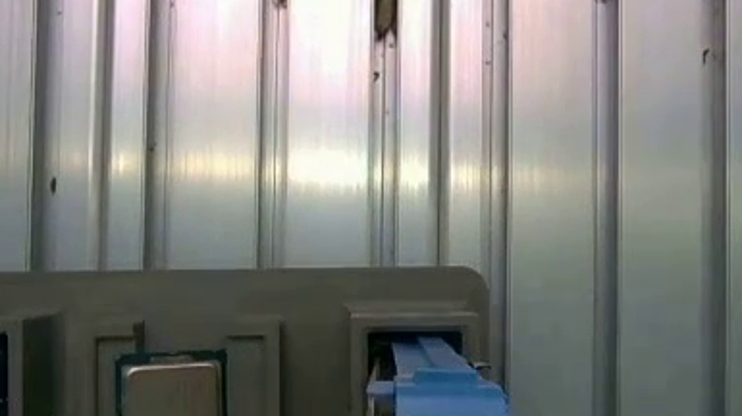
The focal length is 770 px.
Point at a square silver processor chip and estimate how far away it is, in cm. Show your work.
Location: (172, 397)
Edge pixels: (122, 409), (220, 409)
Size in the image = 220 - 122 = 98 px
Actual size ≈ 3.1 cm
Depth = focal length * actual size / size in the image = 770 * 3.1 / 98 = 24.4 cm
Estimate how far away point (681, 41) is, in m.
0.280
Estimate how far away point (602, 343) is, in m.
0.277
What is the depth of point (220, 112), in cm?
27.3
